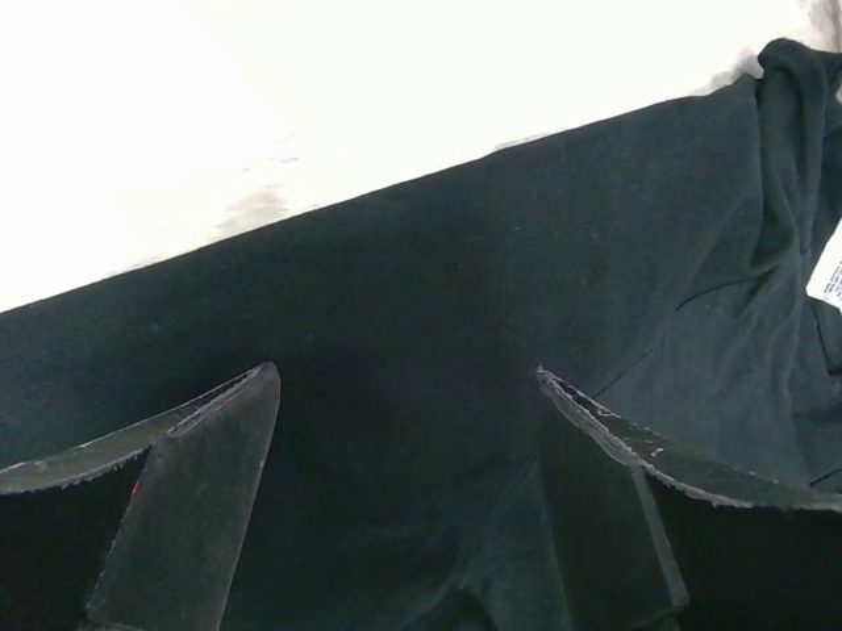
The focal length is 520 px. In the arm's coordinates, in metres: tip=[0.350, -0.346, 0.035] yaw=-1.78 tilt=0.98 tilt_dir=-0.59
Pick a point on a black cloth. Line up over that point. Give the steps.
Black cloth: at (633, 253)
Spot straight below the gripper: (373, 373)
Error right in the picture ≈ 0.110 m
Error up in the picture ≈ 0.046 m
Picture right, in the arm's axes = (cos(yaw), sin(yaw)) = (cos(-1.78), sin(-1.78)) = (-0.208, -0.978)
Picture up, in the arm's axes = (-sin(yaw), cos(yaw)) = (0.978, -0.208)
Move = error right * picture right + error up * picture up = 0.110 * (-0.208, -0.978) + 0.046 * (0.978, -0.208) = (0.022, -0.117) m
New position = tip + move = (0.350, -0.346) + (0.022, -0.117) = (0.372, -0.463) m
Length of the move = sqrt(0.022^2 + (-0.117)^2) = 0.119 m
Lined up already (within 0.02 m)? 0.119 >= 0.02, so no
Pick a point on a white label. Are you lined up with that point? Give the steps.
White label: at (825, 281)
Spot straight below the gripper: (373, 373)
Error right in the picture ≈ 0.250 m
Error up in the picture ≈ 0.041 m
Picture right, in the arm's axes = (cos(yaw), sin(yaw)) = (cos(-1.78), sin(-1.78)) = (-0.208, -0.978)
Picture up, in the arm's axes = (-sin(yaw), cos(yaw)) = (0.978, -0.208)
Move = error right * picture right + error up * picture up = 0.250 * (-0.208, -0.978) + 0.041 * (0.978, -0.208) = (-0.012, -0.253) m
New position = tip + move = (0.350, -0.346) + (-0.012, -0.253) = (0.338, -0.599) m
Length of the move = sqrt((-0.012)^2 + (-0.253)^2) = 0.253 m
Lined up (within 0.02 m)? 0.253 >= 0.02, so no
